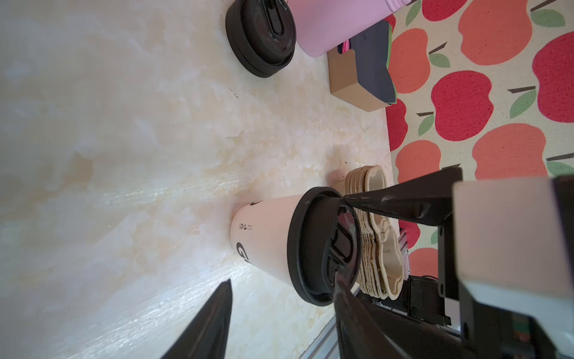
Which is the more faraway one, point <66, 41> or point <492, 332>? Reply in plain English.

Point <66, 41> is further away.

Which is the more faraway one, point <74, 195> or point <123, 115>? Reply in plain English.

Point <123, 115> is further away.

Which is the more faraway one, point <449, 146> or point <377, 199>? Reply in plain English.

Point <449, 146> is further away.

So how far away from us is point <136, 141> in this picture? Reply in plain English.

That's 6.7 inches.

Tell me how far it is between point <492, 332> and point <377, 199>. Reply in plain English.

Straight line: 3.2 inches.

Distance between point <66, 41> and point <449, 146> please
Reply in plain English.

About 32.2 inches apart.

